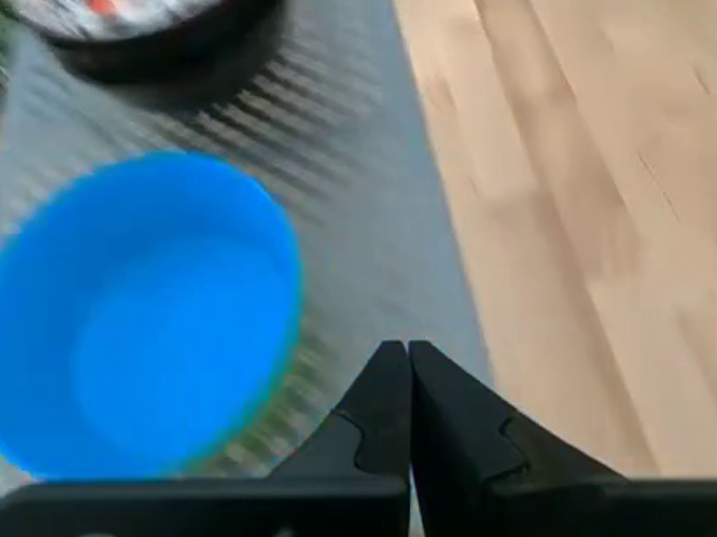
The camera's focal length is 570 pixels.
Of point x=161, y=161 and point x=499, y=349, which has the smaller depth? point x=161, y=161
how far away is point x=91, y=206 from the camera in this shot 0.221 meters
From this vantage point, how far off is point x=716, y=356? 0.345 meters
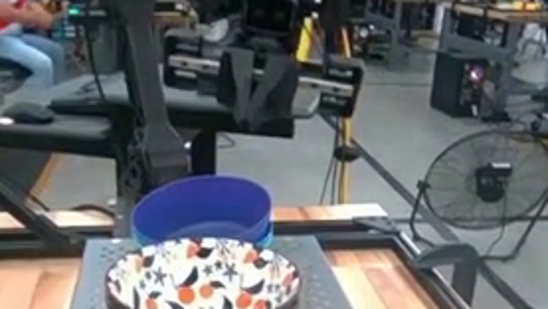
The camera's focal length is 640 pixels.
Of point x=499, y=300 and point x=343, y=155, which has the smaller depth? point x=343, y=155
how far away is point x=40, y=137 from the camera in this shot 1.331 meters
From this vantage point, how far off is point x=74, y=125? 1.347 meters
